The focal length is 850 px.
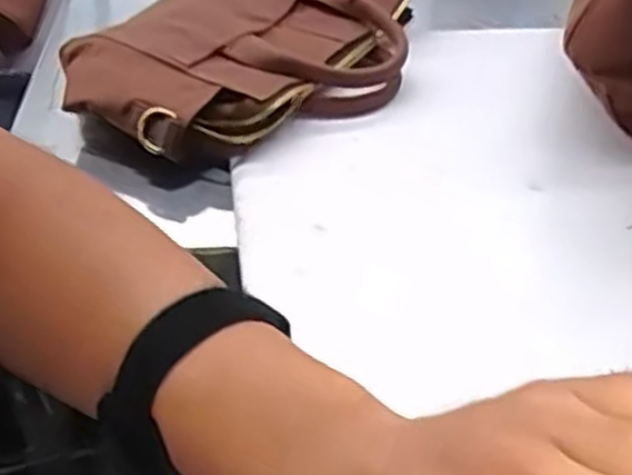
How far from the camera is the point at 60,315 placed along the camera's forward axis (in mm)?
329

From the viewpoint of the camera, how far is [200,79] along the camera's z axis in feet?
1.911

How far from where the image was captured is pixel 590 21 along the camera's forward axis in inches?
20.94

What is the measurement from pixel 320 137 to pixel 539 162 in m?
0.147

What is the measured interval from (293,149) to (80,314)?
10.85 inches

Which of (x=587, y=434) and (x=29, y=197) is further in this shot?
(x=29, y=197)

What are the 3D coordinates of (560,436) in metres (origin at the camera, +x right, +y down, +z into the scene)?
(0.057, 0.047, 0.202)

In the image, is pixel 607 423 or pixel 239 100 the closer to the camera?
pixel 607 423

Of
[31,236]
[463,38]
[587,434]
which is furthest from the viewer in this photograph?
[463,38]

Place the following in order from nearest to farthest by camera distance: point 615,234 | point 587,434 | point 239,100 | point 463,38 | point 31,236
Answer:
point 587,434
point 31,236
point 615,234
point 239,100
point 463,38

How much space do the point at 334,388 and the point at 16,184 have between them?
0.531ft

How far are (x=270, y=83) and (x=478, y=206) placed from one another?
17.0 cm

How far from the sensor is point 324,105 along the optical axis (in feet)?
1.994

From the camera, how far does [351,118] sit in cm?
60.6

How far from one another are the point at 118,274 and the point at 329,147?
0.283 metres

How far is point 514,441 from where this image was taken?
0.202m

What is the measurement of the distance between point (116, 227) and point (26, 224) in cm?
3.7

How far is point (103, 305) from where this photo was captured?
1.062ft

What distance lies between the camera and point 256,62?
61.4 cm

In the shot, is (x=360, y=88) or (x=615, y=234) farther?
(x=360, y=88)

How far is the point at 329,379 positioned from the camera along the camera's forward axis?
0.914 ft

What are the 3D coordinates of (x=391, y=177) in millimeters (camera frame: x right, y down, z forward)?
(50, -40, 566)

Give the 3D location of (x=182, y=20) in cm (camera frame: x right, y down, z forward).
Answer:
(-10.1, -16.3, 63.8)
